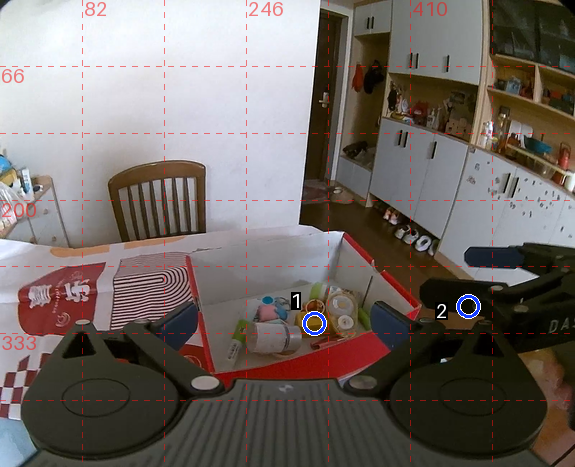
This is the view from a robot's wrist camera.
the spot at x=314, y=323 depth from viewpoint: 387 mm.
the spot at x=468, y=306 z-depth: 108 mm.
